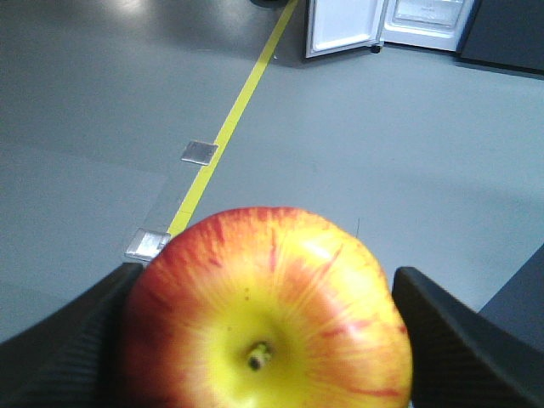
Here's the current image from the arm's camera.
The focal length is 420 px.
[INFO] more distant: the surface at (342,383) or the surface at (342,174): The surface at (342,174)
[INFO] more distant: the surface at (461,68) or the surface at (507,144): The surface at (461,68)
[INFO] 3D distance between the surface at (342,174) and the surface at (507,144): 0.68 meters
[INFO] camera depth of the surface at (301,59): 2.06 meters
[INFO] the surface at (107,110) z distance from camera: 1.85 meters
